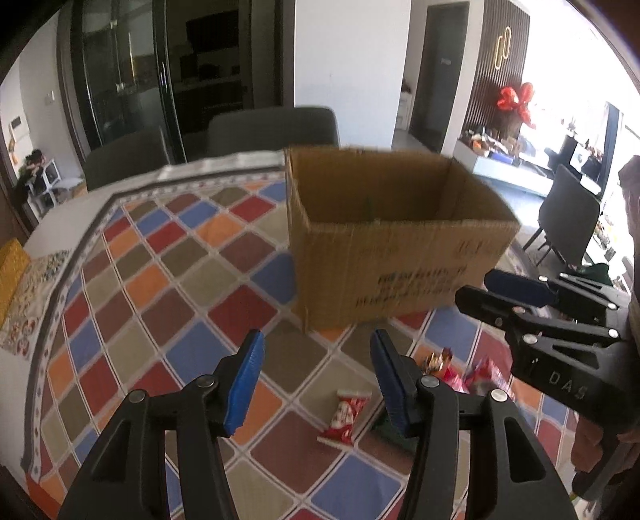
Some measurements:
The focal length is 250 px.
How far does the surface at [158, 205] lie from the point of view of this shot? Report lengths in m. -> 0.437 meters
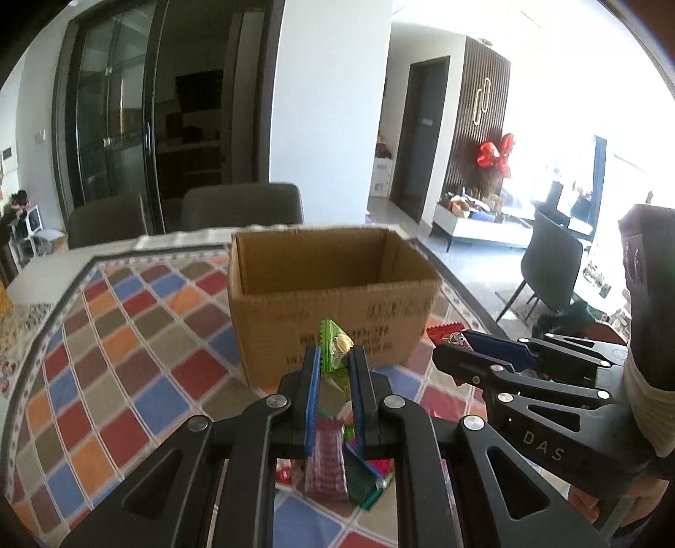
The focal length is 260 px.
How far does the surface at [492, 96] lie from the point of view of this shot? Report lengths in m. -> 1.714 meters
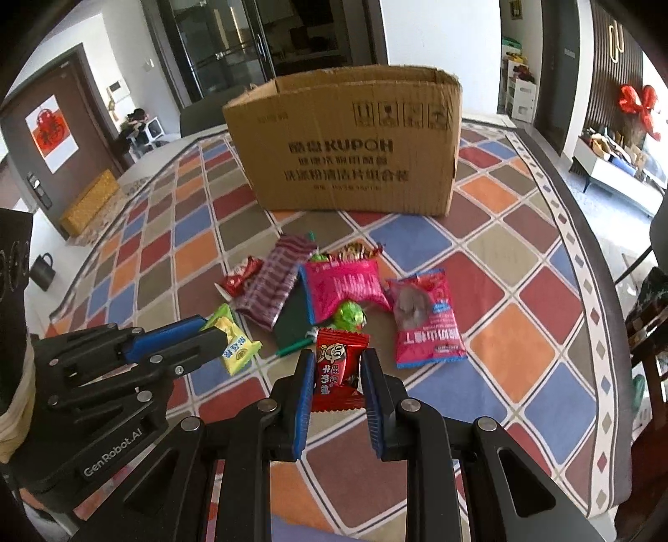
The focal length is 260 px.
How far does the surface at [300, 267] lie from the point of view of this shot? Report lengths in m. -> 0.222 meters
